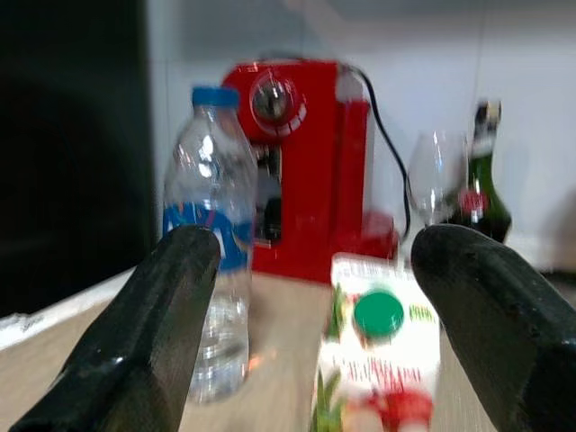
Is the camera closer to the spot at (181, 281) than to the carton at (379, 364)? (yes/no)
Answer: Yes
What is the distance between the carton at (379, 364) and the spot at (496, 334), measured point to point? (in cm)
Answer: 14.6
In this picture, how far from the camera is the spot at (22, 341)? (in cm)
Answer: 32.0
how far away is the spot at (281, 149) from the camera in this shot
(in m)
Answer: 0.463
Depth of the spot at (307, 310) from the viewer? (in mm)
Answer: 401
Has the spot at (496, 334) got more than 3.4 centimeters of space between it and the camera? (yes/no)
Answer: Yes
